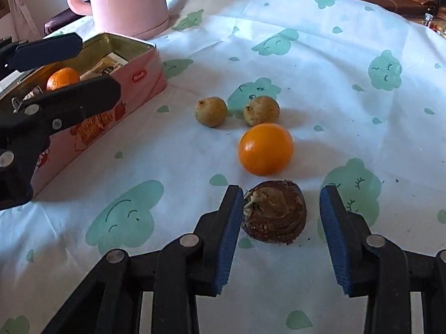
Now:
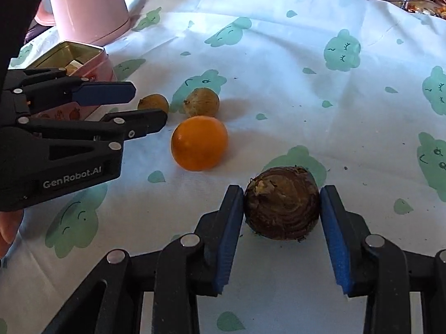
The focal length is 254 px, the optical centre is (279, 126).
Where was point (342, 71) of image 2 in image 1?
[386, 91]
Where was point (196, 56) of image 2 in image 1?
[245, 63]
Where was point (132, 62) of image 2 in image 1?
[178, 61]
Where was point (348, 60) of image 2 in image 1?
[390, 80]
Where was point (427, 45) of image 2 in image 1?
out of view
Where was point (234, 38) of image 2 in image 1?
[282, 49]
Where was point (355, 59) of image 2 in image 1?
[396, 79]
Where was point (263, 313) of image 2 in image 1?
[330, 311]
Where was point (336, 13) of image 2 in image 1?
[380, 34]
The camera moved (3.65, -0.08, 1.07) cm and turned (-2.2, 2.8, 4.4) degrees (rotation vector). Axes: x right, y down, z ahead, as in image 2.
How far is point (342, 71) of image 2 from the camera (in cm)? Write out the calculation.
Match in image 1: (386, 91)
Lens distortion: too large to triangulate
Depth ≈ 25.1 cm
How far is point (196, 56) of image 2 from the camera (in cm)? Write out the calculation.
Match in image 1: (245, 63)
Lens distortion: too large to triangulate
Depth ≈ 27.2 cm
